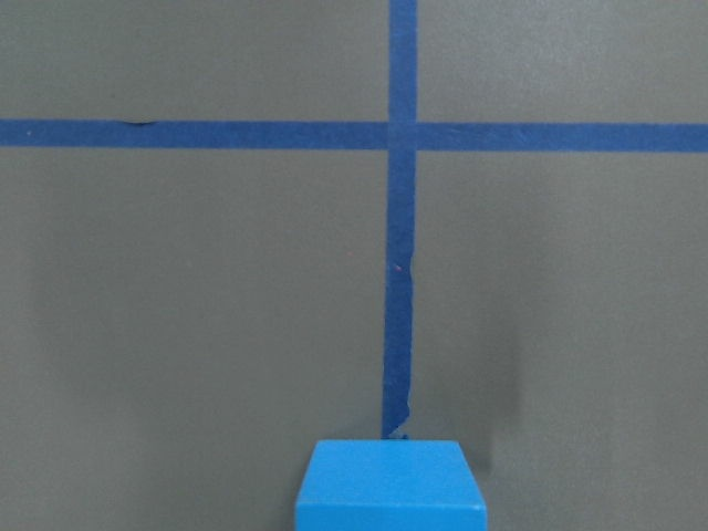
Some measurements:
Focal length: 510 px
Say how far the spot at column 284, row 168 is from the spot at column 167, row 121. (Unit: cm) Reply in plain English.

4.7 centimeters

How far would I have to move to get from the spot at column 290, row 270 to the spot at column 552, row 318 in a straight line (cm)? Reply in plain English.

The distance is about 9.5 centimeters.

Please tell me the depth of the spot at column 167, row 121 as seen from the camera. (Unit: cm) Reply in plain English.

The spot at column 167, row 121 sits about 18.6 centimeters away.

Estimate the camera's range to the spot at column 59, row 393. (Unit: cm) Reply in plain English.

Maybe 18.8 centimeters.

